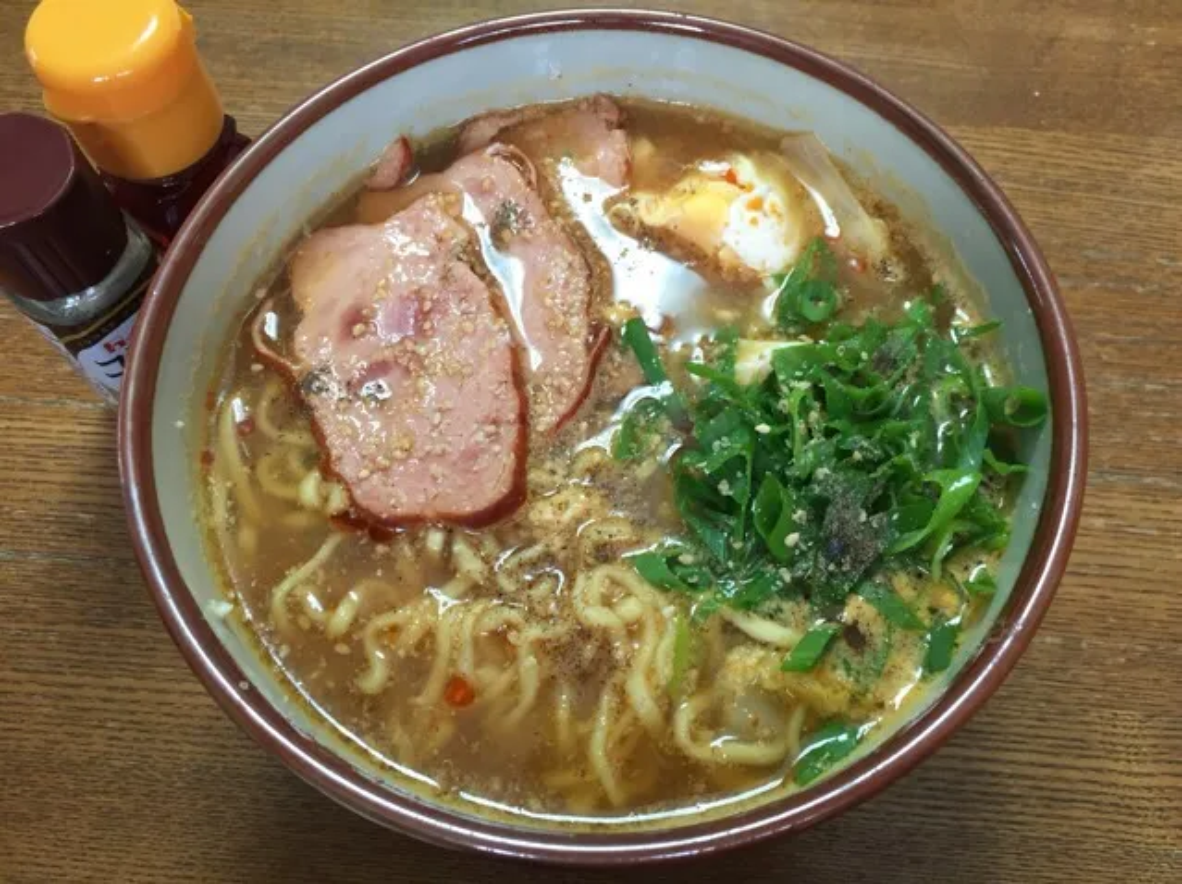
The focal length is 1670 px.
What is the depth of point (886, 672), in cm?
32.4
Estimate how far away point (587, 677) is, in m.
0.332
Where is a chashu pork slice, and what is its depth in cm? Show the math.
Position in the image: (411, 368)
Endpoints: (367, 224), (459, 524)
Apparent span = √((459 − 367)² + (524 − 224)²) = 314 px
Real span ≈ 6.6 cm
Distance from the camera = focal length × real span / apparent span = 1670 × 6.6 / 314 = 35.1 cm
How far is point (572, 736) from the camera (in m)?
0.328
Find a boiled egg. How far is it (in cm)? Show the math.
Position in the image: (735, 213)
Endpoints: (633, 202), (818, 222)
Apparent span = √((818 − 633)² + (222 − 202)²) = 186 px
Real span ≈ 4.1 cm
Distance from the camera = focal length × real span / apparent span = 1670 × 4.1 / 186 = 36.8 cm
